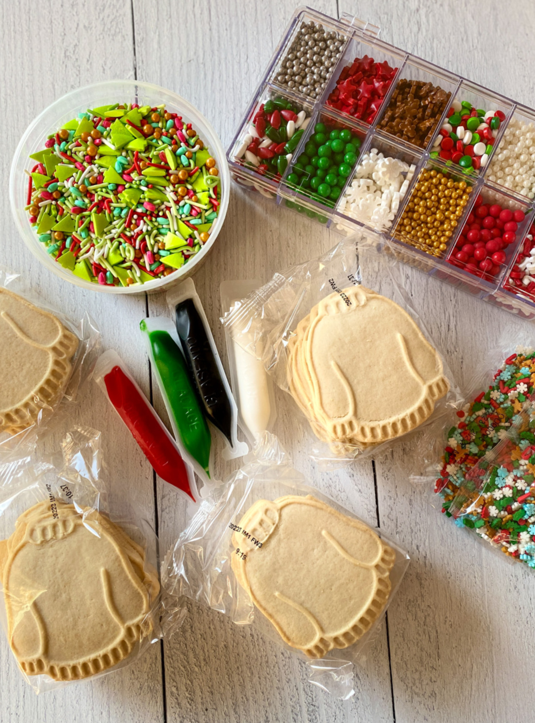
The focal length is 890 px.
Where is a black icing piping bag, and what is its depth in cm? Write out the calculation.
Position in the image: (205, 364)
Edge pixels: (178, 286), (237, 456)
Size in the image = sqrt((237 - 178)^2 + (456 - 286)^2) = 180 px
Physical size ≈ 9.6 cm
Distance from the camera = focal length * physical size / size in the image = 890 * 9.6 / 180 = 47.5 cm
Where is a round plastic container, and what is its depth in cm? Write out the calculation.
Position in the image: (81, 106)
Edge pixels: (9, 178), (224, 154)
Size in the image = sqrt((224 - 9)^2 + (178 - 154)^2) = 216 px
Physical size ≈ 11.8 cm
Distance from the camera = focal length * physical size / size in the image = 890 * 11.8 / 216 = 48.6 cm
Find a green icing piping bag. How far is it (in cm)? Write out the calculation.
Position in the image: (178, 394)
Edge pixels: (154, 319), (208, 482)
Size in the image = sqrt((208 - 154)^2 + (482 - 319)^2) = 172 px
Physical size ≈ 9.2 cm
Distance from the camera = focal length * physical size / size in the image = 890 * 9.2 / 172 = 47.6 cm
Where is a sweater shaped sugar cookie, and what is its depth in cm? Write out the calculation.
Position in the image: (313, 572)
Edge pixels: (247, 511), (371, 626)
Size in the image = sqrt((371 - 247)^2 + (626 - 511)^2) = 169 px
Physical size ≈ 8.4 cm
Distance from the camera = focal length * physical size / size in the image = 890 * 8.4 / 169 = 44.2 cm
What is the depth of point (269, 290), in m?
0.48
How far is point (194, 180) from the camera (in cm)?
47.6
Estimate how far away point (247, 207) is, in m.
0.50
